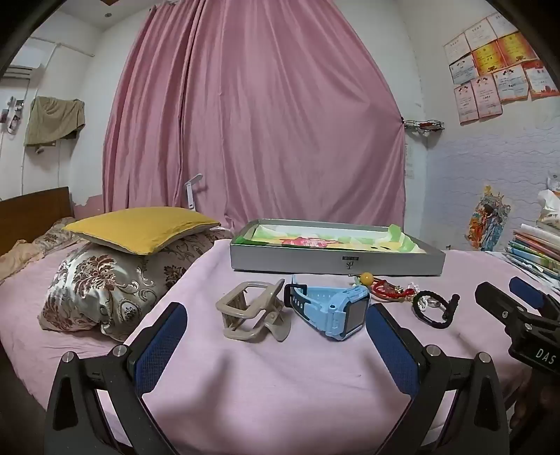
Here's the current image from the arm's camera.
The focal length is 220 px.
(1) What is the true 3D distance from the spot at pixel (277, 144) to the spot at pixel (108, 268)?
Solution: roughly 129 centimetres
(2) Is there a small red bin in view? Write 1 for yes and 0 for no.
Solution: 0
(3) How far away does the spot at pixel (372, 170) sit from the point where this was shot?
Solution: roughly 134 centimetres
